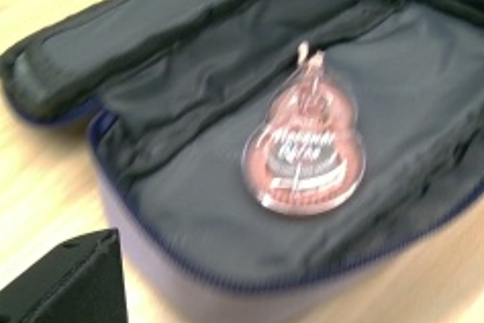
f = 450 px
Estimate how far from the lens the charm is. [centimetres]
Answer: 19.6 cm
Would you mind estimating how wide the charm is, in centimetres?
Answer: 5.1 cm
